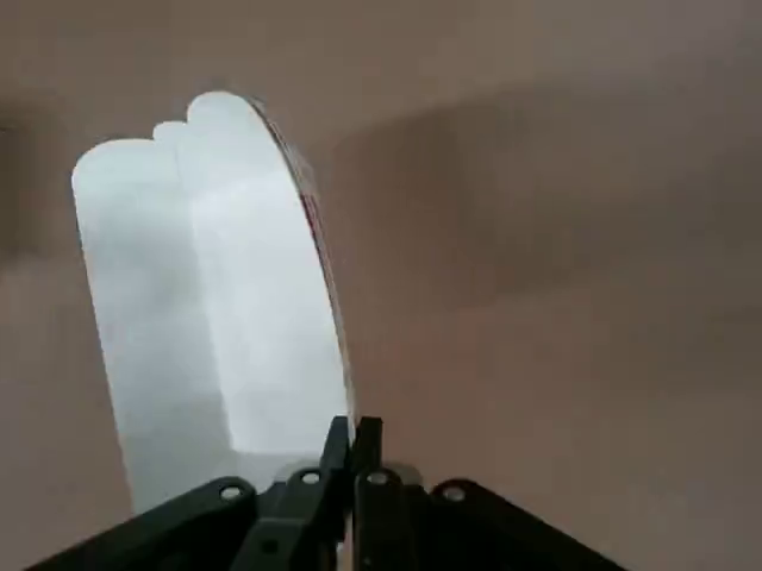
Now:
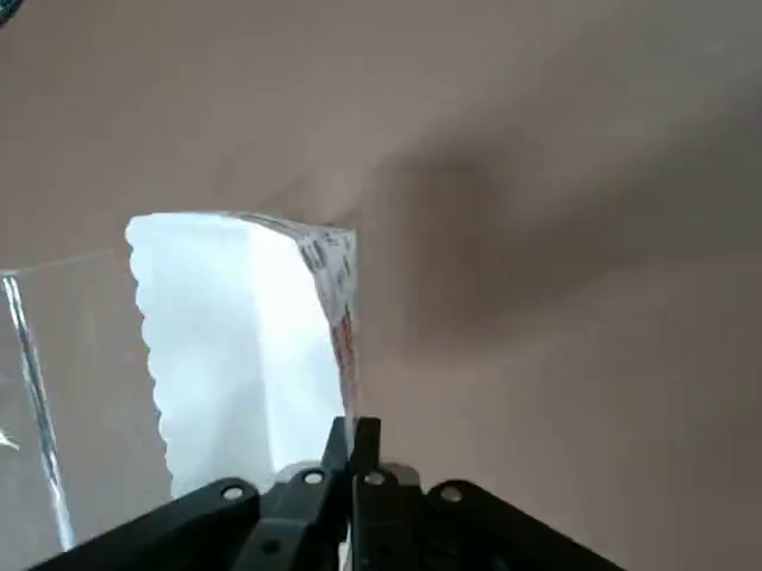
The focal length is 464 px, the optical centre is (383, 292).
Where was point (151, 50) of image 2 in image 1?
out of view
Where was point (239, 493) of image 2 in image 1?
on the gripper
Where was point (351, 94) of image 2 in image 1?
out of view
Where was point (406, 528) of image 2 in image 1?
on the gripper
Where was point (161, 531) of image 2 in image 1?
on the gripper
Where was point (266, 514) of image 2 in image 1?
on the gripper
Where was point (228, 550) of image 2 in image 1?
on the gripper
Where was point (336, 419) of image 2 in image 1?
on the gripper
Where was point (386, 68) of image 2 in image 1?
out of view
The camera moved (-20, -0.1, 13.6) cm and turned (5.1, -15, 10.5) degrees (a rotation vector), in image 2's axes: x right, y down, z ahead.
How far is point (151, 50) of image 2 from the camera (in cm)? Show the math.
Same point in image 1: out of view, so can't triangulate
Depth by eye ≈ 30.9 cm
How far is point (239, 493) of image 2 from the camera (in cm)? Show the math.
Same point in image 1: it moves with the camera, so can't triangulate
Depth by eye ≈ 10.4 cm
